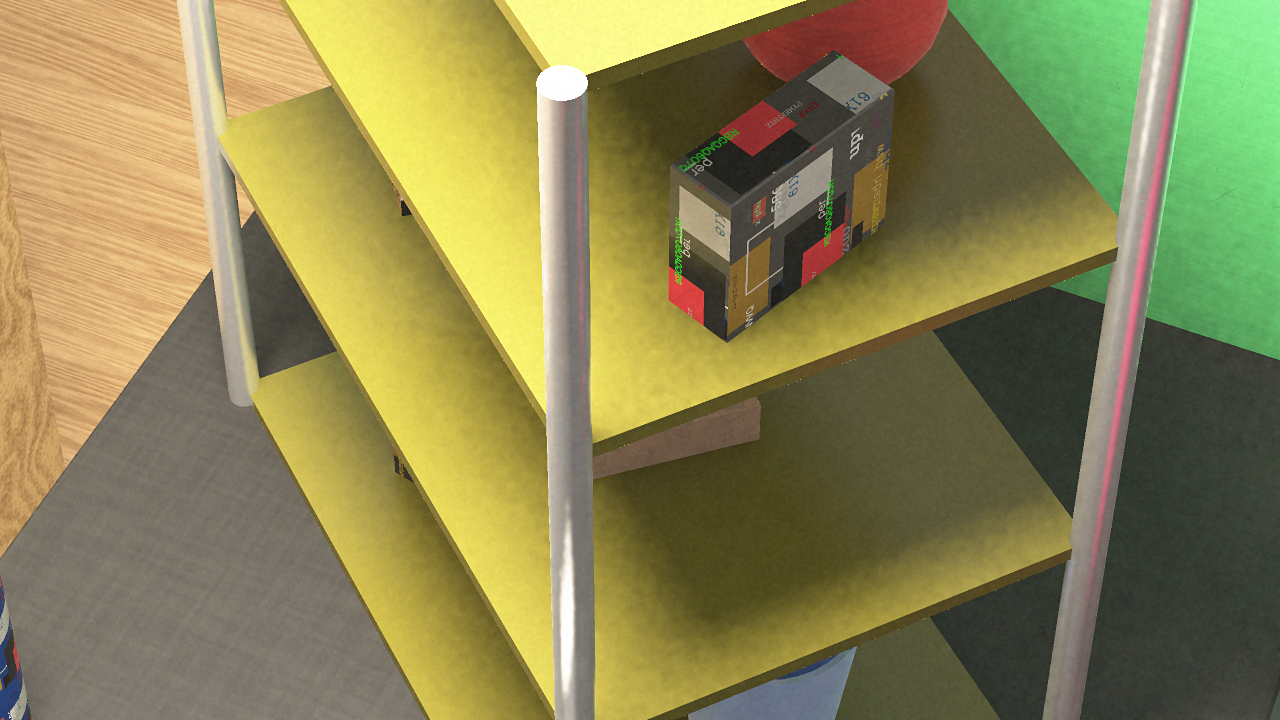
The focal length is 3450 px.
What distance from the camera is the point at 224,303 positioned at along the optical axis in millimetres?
1648

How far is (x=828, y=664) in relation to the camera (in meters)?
1.47

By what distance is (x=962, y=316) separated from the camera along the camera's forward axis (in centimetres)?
125.9

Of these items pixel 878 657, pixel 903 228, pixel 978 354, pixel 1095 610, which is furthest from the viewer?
pixel 978 354

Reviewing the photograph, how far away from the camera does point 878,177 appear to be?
4.120 feet

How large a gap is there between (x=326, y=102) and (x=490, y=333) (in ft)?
1.17

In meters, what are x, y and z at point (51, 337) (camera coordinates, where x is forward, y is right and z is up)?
(2.895, -0.494, 0.019)

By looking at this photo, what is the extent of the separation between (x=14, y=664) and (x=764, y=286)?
0.46 metres

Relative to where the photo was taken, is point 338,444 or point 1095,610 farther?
point 338,444

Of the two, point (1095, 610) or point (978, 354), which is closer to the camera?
point (1095, 610)

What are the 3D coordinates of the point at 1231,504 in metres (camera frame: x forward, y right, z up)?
(1.662, 0.285, -0.070)

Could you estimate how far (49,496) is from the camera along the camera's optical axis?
1.67 metres

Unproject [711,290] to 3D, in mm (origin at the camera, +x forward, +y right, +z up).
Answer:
(1228, 25, 25)

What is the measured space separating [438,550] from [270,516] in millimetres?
87

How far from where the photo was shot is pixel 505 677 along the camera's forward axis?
158.4 cm

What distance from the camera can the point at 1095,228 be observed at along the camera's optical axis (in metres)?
1.28

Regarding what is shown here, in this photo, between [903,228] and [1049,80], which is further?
[1049,80]

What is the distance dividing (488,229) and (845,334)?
14.0cm

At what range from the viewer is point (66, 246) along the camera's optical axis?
2965mm

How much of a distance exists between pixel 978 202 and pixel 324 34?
26.6 centimetres

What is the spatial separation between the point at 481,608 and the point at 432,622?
0.02m

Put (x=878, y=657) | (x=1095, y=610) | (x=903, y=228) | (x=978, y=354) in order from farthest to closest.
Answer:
(x=978, y=354) → (x=878, y=657) → (x=1095, y=610) → (x=903, y=228)

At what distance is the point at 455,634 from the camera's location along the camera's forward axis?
1600mm
